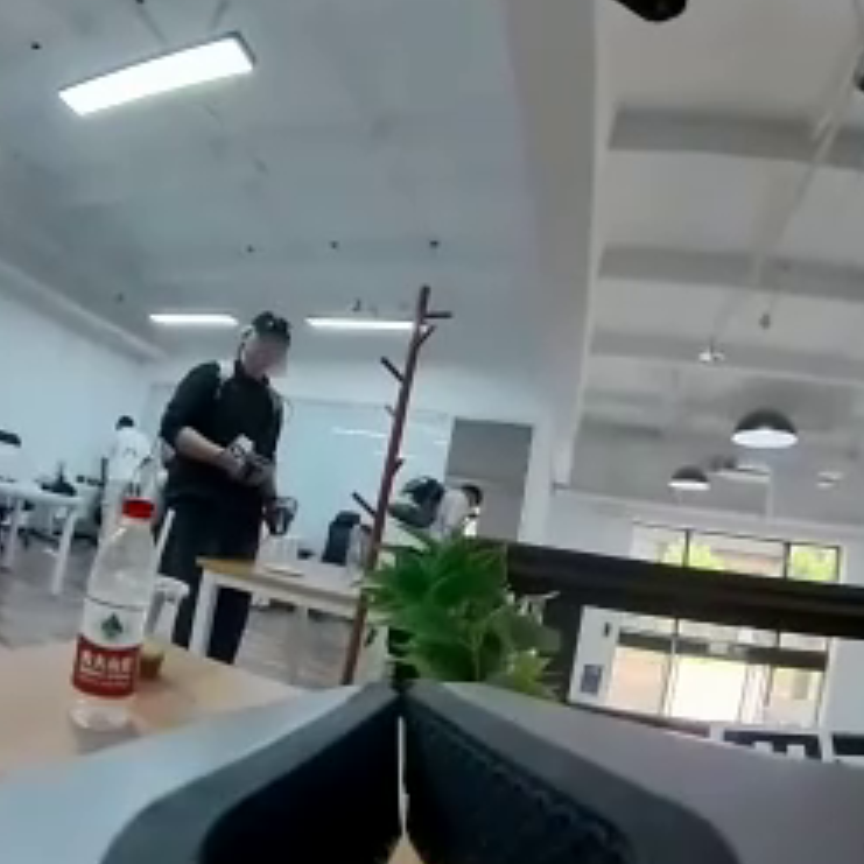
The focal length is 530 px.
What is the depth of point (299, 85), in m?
3.20
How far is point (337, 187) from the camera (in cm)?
430.1
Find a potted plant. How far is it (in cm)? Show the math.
Location: (445, 599)
Edge pixels: (369, 597), (542, 622)
Apparent size = sqrt((542 - 369)^2 + (622 - 597)^2) = 175 px
Physical size: about 18.6 cm
Distance = focal length * physical size / apparent size = 530 * 18.6 / 175 = 56.3 cm
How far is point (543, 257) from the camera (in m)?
2.04
